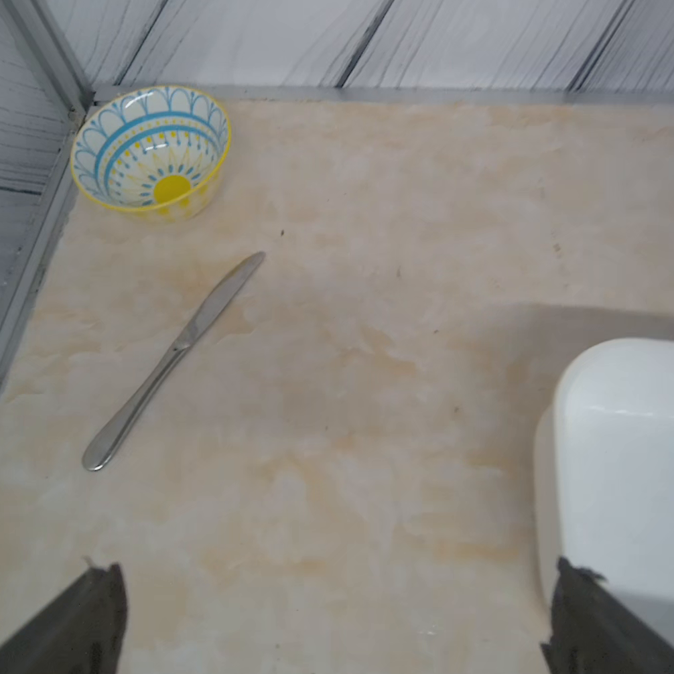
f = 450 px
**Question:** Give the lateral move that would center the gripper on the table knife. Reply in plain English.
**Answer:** The horizontal offset in the image from the tool tip to the table knife is 101 millimeters to the left.

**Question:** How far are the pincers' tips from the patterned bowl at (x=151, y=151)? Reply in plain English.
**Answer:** The distance separating the patterned bowl from the fingertips is 386 millimeters.

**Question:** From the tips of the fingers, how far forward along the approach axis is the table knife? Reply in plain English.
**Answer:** Measured along the approach axis, the fingertips are short of the table knife by 207 millimeters.

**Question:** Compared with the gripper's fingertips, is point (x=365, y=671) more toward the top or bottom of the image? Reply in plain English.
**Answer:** Point (x=365, y=671) is nearer the bottom of the image than the gripper's fingertips.

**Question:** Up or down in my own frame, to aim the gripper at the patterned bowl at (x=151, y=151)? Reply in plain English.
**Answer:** In the gripper frame, pointing straight at the patterned bowl at (x=151, y=151) requires the gripper to move up.

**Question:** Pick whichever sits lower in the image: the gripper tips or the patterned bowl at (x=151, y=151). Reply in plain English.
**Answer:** The gripper tips are lower in the image.

